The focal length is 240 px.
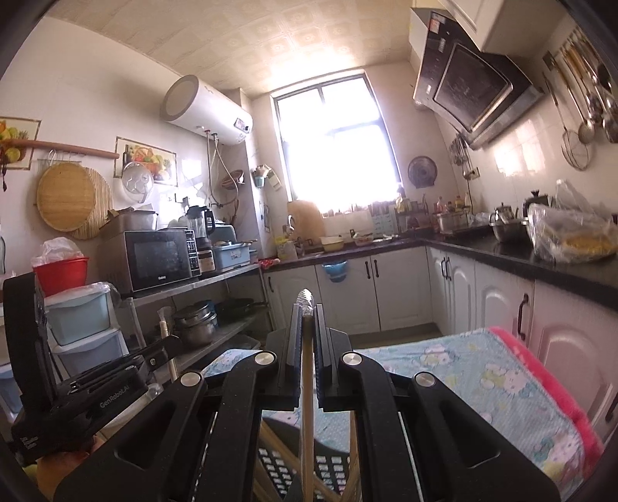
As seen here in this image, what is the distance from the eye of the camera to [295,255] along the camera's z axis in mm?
2094

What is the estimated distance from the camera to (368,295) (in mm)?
1656

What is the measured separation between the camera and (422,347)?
1.615 feet

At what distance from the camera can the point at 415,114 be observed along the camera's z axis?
190.4cm

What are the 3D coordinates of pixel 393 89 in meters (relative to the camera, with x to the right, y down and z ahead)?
(0.910, -1.742, 1.950)

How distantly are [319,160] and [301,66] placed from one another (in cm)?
110.2

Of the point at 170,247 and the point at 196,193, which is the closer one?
the point at 170,247

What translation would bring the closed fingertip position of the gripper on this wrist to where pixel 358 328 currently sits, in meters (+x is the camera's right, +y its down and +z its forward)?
(0.390, 0.530, 1.584)

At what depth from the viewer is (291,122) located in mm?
2403

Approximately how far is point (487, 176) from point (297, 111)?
2.089 m

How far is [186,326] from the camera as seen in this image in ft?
3.571

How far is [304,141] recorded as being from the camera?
2.367 m

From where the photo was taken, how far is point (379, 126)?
2119mm

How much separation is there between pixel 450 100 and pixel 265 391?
1.661m

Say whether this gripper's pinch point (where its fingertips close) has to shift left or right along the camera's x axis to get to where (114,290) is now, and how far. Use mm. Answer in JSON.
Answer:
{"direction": "left", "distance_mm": 774}

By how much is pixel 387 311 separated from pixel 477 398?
142.2 cm

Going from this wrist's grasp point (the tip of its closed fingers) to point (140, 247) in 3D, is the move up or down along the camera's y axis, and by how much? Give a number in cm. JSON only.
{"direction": "up", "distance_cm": 6.5}

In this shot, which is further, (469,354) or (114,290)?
(114,290)

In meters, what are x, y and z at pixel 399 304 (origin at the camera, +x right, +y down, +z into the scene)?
(0.673, 0.368, 1.604)

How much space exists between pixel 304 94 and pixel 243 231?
1785 millimetres

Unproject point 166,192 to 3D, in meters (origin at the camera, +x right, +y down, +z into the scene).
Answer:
(-1.004, -0.442, 1.437)

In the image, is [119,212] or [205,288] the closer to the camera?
[119,212]

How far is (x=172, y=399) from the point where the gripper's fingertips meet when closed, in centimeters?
8.6

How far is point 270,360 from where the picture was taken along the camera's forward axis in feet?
0.255

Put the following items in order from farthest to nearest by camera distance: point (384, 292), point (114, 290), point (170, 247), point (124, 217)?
point (384, 292) → point (170, 247) → point (124, 217) → point (114, 290)

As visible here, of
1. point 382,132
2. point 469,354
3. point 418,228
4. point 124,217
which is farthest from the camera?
point 382,132

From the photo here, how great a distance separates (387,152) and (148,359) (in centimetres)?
244.7
